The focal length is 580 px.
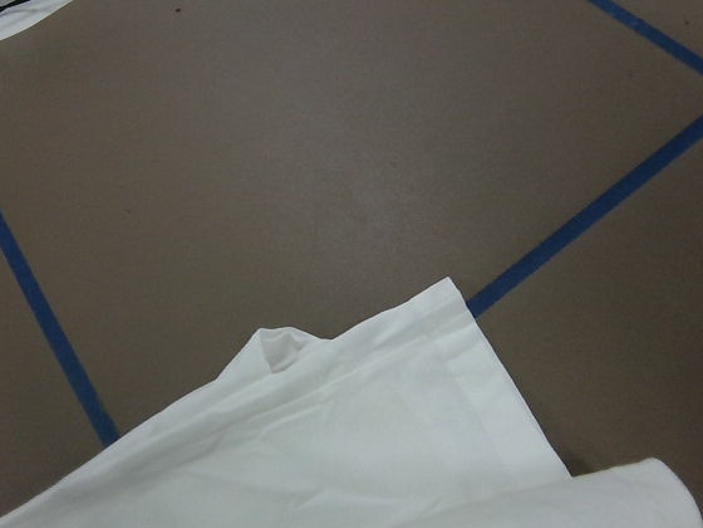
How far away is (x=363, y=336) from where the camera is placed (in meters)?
0.294

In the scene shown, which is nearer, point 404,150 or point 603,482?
point 603,482

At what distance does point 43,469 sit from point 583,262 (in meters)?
0.301

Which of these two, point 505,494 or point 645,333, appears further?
point 645,333

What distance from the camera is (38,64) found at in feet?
1.438

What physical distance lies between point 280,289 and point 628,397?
0.184m

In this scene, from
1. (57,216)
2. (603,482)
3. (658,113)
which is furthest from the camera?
(57,216)

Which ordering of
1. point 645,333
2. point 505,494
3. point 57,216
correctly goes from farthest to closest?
point 57,216 → point 645,333 → point 505,494

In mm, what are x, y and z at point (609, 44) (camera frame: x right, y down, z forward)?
(161, -137, 363)

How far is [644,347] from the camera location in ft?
0.915

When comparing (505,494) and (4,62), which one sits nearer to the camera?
(505,494)

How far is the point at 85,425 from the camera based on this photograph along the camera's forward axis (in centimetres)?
30.7

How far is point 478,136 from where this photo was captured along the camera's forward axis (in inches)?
13.69

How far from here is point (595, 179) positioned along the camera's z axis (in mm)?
323

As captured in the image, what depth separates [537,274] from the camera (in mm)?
304

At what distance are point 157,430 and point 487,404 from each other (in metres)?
0.163

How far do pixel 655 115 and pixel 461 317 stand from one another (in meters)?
0.170

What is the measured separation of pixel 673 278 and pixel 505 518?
0.154 m

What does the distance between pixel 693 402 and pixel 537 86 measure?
20.0 centimetres

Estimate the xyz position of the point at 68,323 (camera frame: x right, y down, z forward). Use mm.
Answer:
(-164, 35, 337)

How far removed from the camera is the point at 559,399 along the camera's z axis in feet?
0.901

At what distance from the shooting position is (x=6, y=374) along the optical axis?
12.92 inches

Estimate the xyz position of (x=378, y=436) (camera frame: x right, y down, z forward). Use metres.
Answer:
(0.013, 0.082, 0.274)
